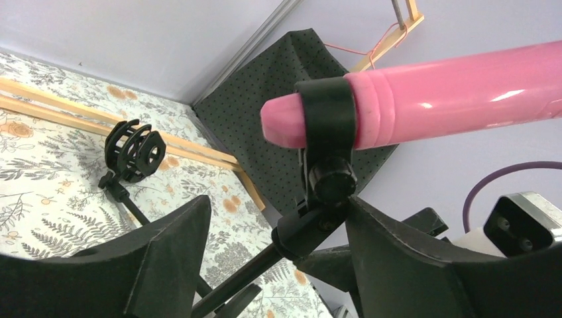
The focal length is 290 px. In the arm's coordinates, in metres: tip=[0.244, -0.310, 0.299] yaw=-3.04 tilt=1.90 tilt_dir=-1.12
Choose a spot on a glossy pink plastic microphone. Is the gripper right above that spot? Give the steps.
Glossy pink plastic microphone: at (492, 89)
Spot straight below the gripper: below the image
Error right in the image ≈ 0.019 m
Error up in the image ≈ -0.017 m, after correcting for the viewing angle (in raw pixels, the point is above the landing spot)
Image right, in the arm's axes = (cos(yaw), sin(yaw)) = (cos(-3.04), sin(-3.04)) = (-0.995, -0.101)
Image up, in the arm's axes = (-sin(yaw), cos(yaw)) = (0.101, -0.995)
Move = error right × image right + error up × image up = 0.019 × (-0.995, -0.101) + (-0.017) × (0.101, -0.995) = (-0.021, 0.015) m
Goal = tip + move = (0.244, -0.310) + (-0.021, 0.015) = (0.223, -0.295) m
Distance to move = √((-0.021)² + 0.015²) = 0.026 m
Lined up (within 0.02 m)? 0.026 ≥ 0.02, so no
